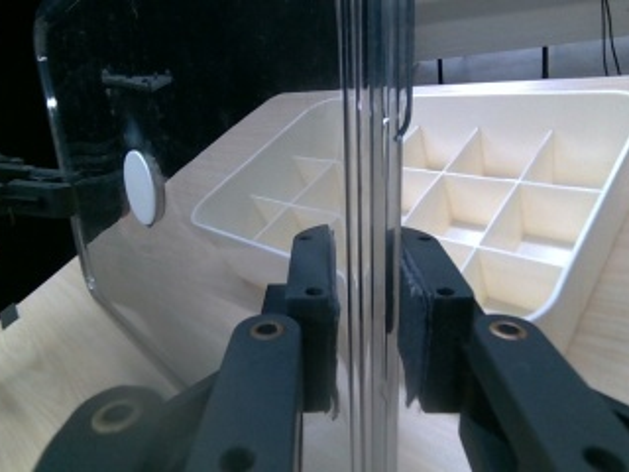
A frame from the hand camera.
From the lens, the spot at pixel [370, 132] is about 7 cm away.
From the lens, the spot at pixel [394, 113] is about 7 cm away.
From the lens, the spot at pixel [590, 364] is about 23 cm away.
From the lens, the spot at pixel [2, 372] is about 45 cm away.
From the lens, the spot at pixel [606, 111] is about 28 cm away.
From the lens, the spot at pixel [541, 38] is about 133 cm away.
